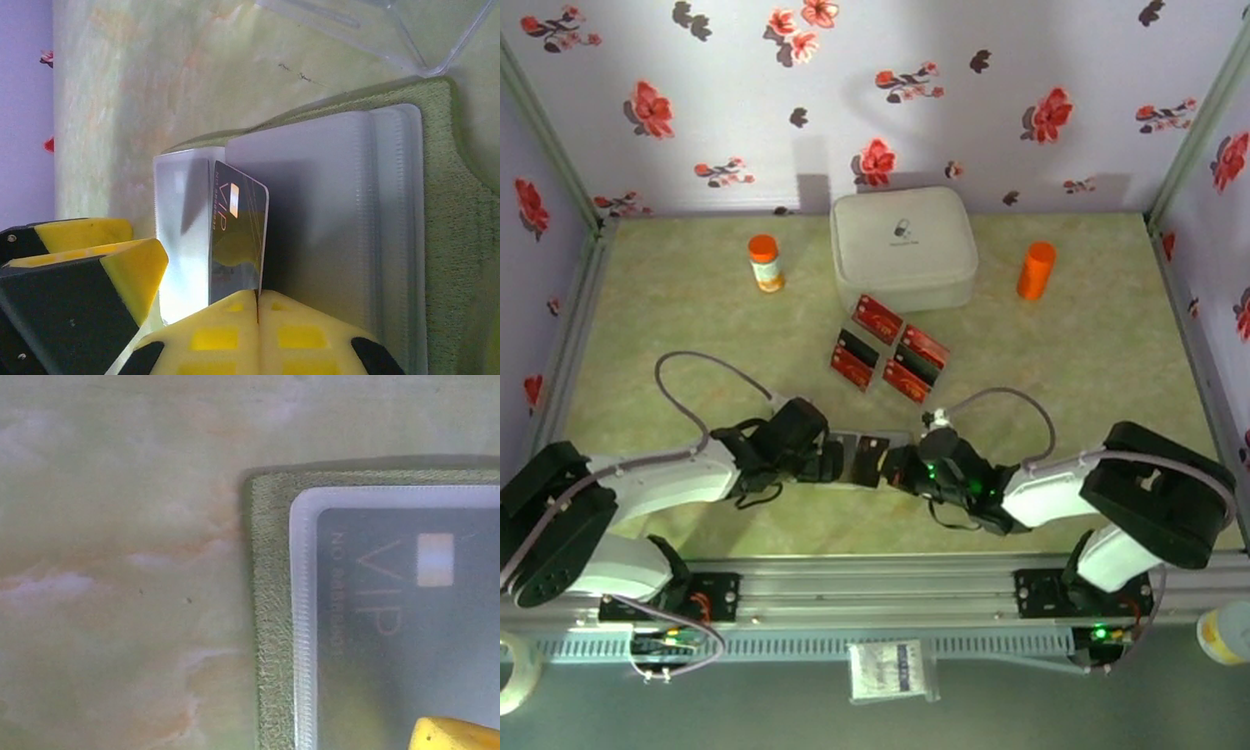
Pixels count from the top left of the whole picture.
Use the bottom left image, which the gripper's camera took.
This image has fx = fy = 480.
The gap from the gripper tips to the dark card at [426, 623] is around 0.06 m.
